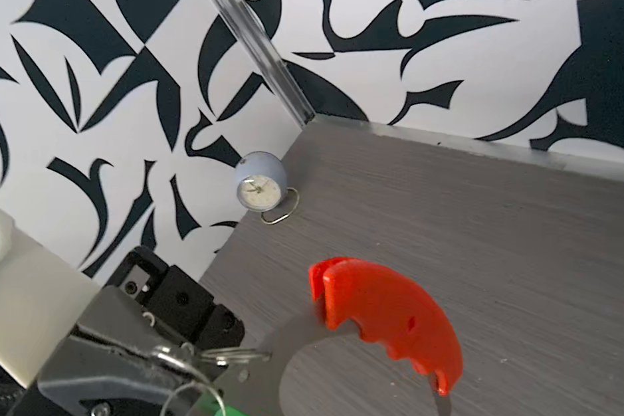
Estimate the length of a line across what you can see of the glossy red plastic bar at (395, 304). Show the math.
Real size ≈ 2.7 cm
Edge pixels: (373, 343), (411, 279)
Apparent size = √((411 − 373)² + (343 − 279)²) = 74 px
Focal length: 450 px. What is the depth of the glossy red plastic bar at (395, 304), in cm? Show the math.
Distance from the camera = focal length × real size / apparent size = 450 × 2.7 / 74 = 16.4 cm
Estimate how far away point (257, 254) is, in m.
0.727
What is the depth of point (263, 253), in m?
0.719
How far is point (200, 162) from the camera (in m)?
0.798
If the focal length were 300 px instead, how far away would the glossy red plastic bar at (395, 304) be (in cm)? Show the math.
Distance from the camera = focal length × real size / apparent size = 300 × 2.7 / 74 = 10.9 cm
